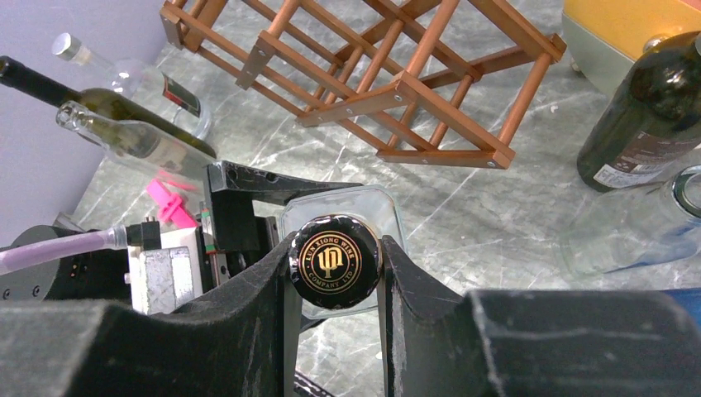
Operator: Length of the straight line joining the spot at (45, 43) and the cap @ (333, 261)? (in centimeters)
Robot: About 78.9cm apart.
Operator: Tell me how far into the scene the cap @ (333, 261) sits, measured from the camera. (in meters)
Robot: About 0.110m from the camera.
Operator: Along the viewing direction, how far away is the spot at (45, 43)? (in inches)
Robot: It's about 24.3in away.
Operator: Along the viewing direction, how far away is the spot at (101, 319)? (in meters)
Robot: Roughly 0.036m.
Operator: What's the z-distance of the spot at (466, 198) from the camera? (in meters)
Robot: It's about 0.468m away.
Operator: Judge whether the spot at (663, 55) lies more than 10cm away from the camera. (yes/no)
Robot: yes
